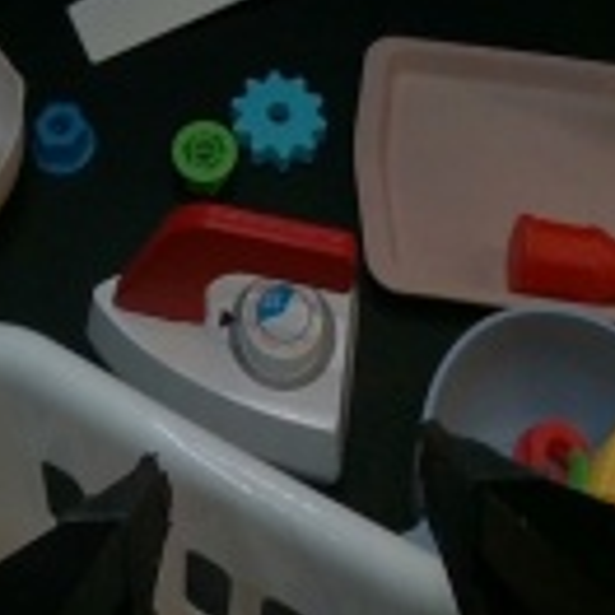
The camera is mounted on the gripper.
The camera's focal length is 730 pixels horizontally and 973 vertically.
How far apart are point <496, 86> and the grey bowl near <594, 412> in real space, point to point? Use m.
0.168 meters

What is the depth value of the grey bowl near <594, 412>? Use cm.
30.5 centimeters

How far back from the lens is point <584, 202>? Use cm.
38.1 centimeters

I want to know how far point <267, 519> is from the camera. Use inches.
7.0 inches

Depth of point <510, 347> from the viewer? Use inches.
11.4 inches

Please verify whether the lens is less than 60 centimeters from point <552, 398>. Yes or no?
yes

